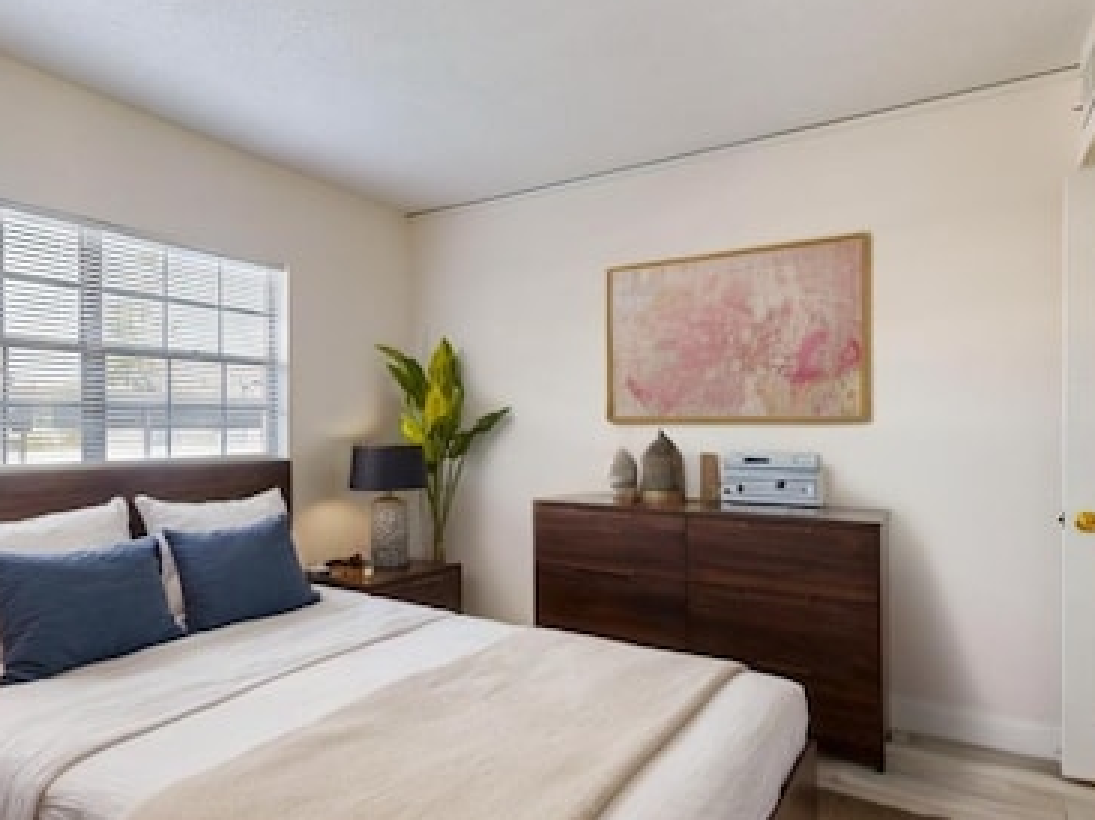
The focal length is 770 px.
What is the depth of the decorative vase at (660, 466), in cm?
367.4
